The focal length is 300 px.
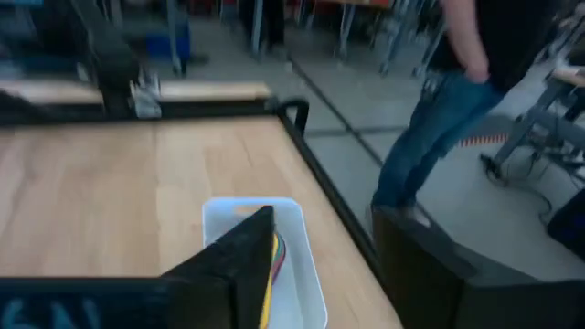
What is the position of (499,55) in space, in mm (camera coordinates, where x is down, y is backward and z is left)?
(-378, -994, -698)

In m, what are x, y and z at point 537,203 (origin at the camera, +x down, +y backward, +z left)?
(0.258, -2.090, -1.733)

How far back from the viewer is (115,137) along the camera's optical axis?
58.5cm

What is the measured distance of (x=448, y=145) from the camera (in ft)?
4.396

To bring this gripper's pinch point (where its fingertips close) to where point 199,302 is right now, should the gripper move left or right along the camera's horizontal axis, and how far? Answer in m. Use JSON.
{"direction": "left", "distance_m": 0.025}

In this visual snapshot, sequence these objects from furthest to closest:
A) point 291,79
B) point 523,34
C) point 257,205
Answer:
point 291,79
point 523,34
point 257,205

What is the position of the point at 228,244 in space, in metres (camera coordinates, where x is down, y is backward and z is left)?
(0.019, -0.073, 0.016)

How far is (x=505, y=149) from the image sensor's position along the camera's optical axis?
7.628 feet

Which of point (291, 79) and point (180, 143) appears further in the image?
point (291, 79)

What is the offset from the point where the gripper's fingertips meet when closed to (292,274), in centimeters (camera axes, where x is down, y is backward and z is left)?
(13.5, -31.4, 1.1)

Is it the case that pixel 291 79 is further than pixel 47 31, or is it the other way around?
pixel 291 79

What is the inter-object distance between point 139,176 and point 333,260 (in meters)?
0.359

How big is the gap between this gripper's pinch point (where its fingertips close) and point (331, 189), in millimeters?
455

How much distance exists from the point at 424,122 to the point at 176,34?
248.1 centimetres

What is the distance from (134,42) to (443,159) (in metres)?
2.818

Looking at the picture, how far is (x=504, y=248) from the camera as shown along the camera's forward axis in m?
1.689

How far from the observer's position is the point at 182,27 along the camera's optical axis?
9.304 ft

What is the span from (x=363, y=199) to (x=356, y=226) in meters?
1.320

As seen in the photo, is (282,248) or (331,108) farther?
(331,108)

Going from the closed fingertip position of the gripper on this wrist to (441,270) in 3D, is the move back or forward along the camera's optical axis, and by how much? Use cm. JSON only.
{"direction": "back", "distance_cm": 4.4}

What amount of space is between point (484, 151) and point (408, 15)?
5.562ft

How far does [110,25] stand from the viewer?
56.5 centimetres

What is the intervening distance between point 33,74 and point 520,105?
478.3cm

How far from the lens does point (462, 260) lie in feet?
0.212

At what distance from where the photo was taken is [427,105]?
3.857ft

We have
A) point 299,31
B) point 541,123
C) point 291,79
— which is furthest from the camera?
point 299,31

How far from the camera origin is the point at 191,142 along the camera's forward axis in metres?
0.617
